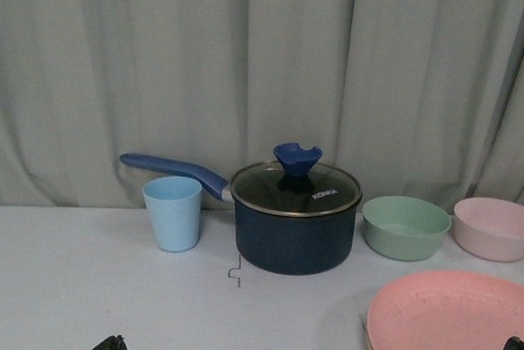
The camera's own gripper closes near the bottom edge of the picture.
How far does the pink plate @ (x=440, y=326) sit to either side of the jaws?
18.0 cm to the right
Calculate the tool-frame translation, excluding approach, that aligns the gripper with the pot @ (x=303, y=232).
3.8 cm to the right / 18.7 cm down
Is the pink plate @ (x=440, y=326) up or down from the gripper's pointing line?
down
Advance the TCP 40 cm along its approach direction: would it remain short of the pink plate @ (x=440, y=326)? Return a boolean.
false
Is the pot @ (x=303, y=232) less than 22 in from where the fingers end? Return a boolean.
true
